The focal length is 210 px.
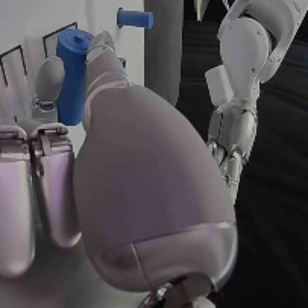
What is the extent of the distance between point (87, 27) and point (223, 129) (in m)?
0.293

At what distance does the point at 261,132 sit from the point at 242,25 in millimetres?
1116

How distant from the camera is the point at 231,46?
0.307m

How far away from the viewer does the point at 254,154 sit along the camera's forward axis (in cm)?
114.3

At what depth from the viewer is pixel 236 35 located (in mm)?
295

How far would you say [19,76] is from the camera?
0.382 feet

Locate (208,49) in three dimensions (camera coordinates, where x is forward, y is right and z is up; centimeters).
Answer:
(200.0, 59.9, 81.4)

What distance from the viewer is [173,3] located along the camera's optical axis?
0.501m

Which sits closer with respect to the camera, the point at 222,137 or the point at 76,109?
the point at 76,109

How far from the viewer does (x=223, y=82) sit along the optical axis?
0.319 metres

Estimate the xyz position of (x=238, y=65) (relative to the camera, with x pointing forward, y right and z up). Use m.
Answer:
(0.310, 0.141, 0.103)

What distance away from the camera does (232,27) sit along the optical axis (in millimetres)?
295

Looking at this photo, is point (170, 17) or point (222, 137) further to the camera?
point (170, 17)

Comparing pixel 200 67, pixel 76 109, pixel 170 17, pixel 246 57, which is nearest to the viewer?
pixel 76 109

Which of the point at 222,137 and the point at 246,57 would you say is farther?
the point at 222,137

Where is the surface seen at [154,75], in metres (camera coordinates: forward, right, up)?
(0.438, 0.004, 0.136)

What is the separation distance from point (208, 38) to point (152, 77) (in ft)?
6.701

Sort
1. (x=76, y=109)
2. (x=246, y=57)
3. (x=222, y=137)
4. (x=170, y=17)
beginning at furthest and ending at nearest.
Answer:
(x=170, y=17), (x=222, y=137), (x=246, y=57), (x=76, y=109)

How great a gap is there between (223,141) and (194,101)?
1089mm

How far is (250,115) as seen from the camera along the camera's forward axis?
347 millimetres

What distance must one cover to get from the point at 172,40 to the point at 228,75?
0.278 meters

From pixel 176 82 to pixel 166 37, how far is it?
234 mm

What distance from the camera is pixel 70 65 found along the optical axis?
12.8cm
